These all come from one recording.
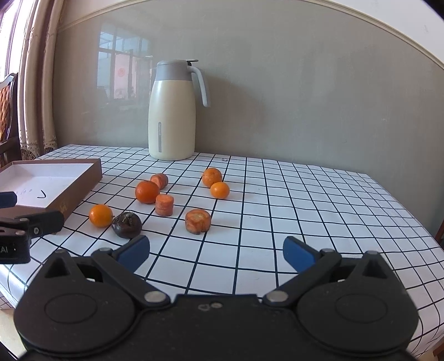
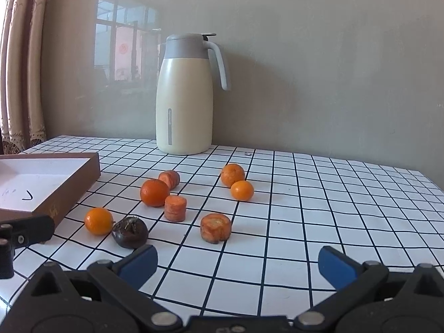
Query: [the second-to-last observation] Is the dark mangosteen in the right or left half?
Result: left
